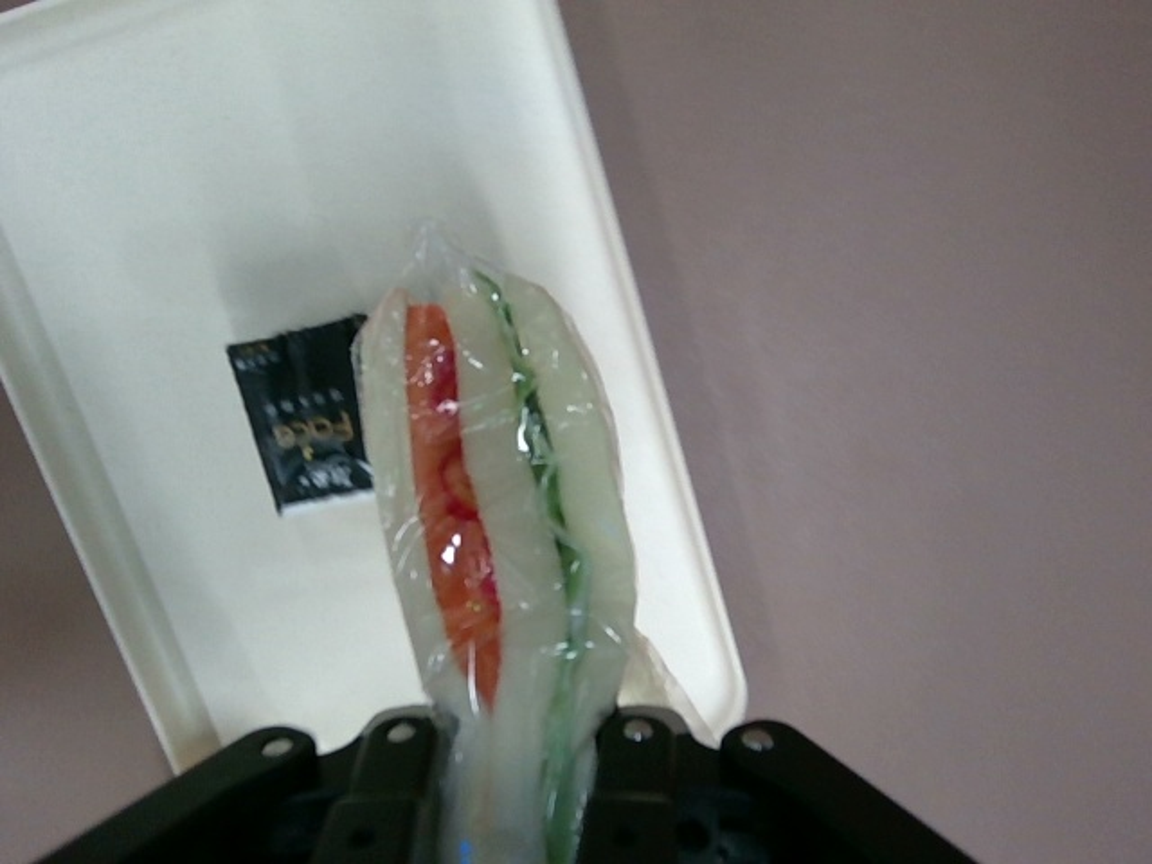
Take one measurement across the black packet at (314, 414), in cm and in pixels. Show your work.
True span ≈ 6.8 cm
Endpoints: (294, 331), (334, 497)
Apparent span = √((334 − 294)² + (497 − 331)²) = 171 px
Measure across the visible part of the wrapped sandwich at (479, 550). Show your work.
True span ≈ 4.4 cm
Endpoints: (389, 567), (626, 524)
Apparent span = √((626 − 389)² + (567 − 524)²) = 241 px
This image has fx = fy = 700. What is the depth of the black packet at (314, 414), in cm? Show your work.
Distance = focal length × true span ÷ apparent span = 700 × 6.8 ÷ 171 = 27.8 cm
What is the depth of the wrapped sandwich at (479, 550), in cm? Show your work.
Distance = focal length × true span ÷ apparent span = 700 × 4.4 ÷ 241 = 12.8 cm
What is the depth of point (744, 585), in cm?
31.4
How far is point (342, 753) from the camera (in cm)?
10.6
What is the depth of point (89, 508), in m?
0.31
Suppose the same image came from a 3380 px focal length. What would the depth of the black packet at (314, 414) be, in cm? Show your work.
Distance = focal length × true span ÷ apparent span = 3380 × 6.8 ÷ 171 = 134.4 cm
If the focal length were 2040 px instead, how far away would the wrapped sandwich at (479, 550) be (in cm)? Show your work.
Distance = focal length × true span ÷ apparent span = 2040 × 4.4 ÷ 241 = 37.2 cm
